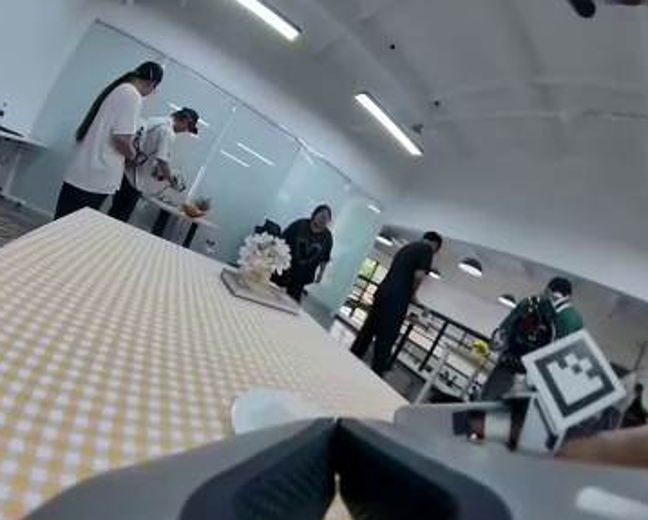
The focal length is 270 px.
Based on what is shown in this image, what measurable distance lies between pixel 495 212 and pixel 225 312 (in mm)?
4059

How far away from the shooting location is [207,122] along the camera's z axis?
10.610 feet

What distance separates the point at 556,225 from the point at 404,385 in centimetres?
279.4

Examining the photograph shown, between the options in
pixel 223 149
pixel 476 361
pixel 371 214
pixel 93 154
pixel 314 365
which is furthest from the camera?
pixel 371 214

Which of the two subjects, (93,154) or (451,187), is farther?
(451,187)

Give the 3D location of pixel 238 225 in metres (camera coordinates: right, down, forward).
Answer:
(-1.211, -0.495, 3.760)

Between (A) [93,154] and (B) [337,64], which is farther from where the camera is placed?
(B) [337,64]

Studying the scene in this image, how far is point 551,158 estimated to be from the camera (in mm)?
3135

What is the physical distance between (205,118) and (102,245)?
3374 millimetres

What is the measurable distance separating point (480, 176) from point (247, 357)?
4.59 m

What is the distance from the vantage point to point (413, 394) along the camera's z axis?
2.98 meters

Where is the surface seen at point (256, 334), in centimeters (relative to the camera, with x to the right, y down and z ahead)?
(-14.6, 15.8, 55.9)

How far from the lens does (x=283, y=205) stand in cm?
403.8

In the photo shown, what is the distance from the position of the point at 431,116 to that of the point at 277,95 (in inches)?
88.27

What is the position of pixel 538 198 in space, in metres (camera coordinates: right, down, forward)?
(2.866, -0.874, 3.087)

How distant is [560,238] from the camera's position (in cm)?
271.5

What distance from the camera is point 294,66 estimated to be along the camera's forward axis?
140.37 inches

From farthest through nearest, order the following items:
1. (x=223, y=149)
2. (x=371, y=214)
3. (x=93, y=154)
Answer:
(x=371, y=214) > (x=223, y=149) > (x=93, y=154)

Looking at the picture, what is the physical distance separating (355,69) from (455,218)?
8.753 feet

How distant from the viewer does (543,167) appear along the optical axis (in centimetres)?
313.4

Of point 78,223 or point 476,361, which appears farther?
point 476,361

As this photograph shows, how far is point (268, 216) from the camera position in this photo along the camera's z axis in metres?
3.96

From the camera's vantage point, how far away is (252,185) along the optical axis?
374.1cm
